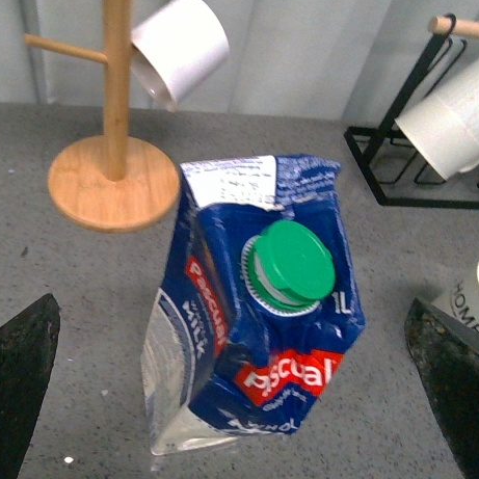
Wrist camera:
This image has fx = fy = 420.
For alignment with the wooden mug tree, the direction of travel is left.
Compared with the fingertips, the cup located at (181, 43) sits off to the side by 17 mm left.
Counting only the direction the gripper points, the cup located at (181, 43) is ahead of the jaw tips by 273 mm.
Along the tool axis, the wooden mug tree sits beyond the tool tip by 303 mm.
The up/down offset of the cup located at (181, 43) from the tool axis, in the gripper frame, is 36 mm up.
